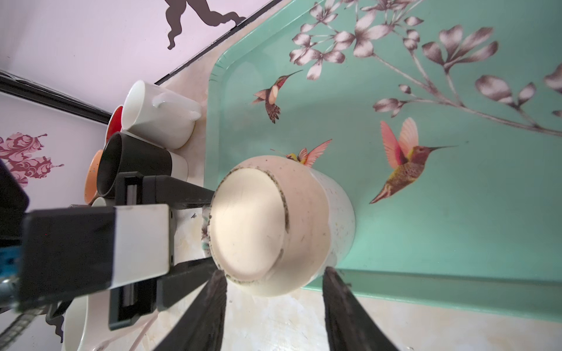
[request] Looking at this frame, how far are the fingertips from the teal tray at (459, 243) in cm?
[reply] About 13.4 cm
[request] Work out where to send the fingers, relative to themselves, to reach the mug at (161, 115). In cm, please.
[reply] 16.7 cm to the left, 1.8 cm up, 24.2 cm forward
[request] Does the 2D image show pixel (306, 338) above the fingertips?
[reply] No
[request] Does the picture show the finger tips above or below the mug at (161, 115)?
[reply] Below
